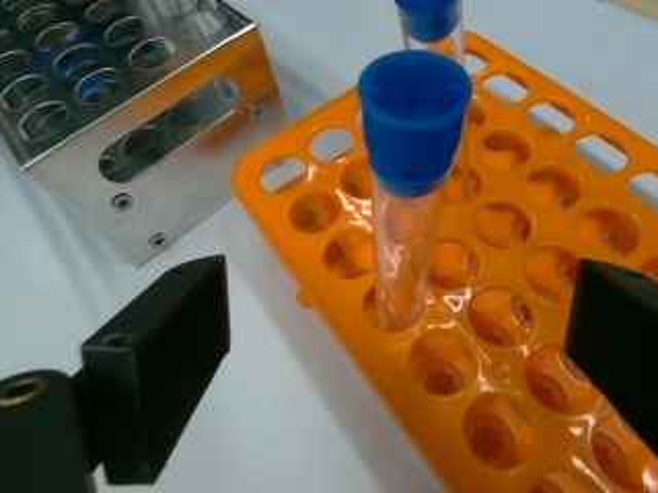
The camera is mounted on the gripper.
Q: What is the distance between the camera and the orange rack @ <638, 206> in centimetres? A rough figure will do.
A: 13
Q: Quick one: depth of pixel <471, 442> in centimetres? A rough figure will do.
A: 11
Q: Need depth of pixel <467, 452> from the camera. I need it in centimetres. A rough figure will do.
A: 11
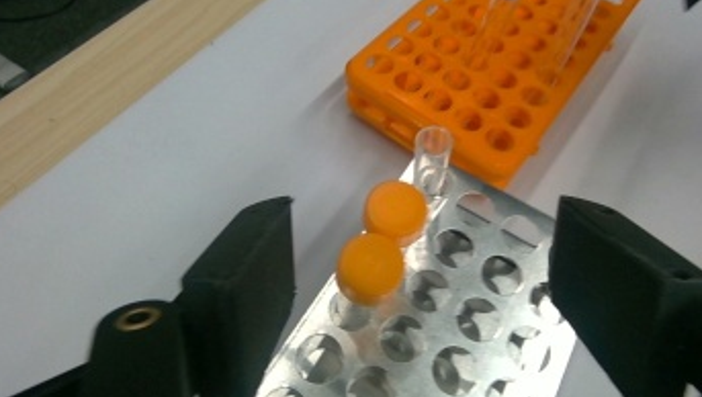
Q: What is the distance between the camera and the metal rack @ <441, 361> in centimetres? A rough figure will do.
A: 17
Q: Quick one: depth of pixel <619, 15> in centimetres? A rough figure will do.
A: 32
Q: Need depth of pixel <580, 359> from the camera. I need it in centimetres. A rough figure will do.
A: 24
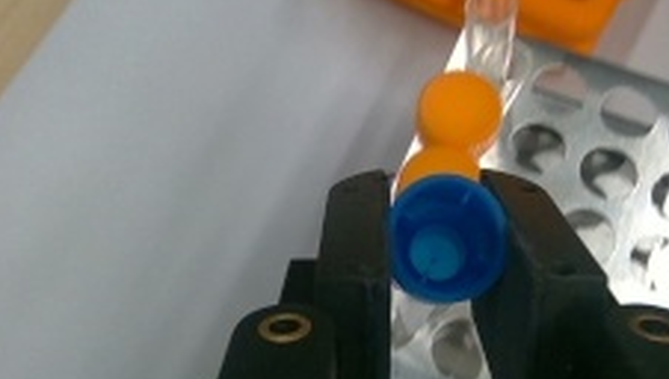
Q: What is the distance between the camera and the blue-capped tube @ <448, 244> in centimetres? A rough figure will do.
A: 9
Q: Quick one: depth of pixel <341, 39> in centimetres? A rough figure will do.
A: 31
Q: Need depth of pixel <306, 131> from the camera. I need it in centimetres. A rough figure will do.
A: 30
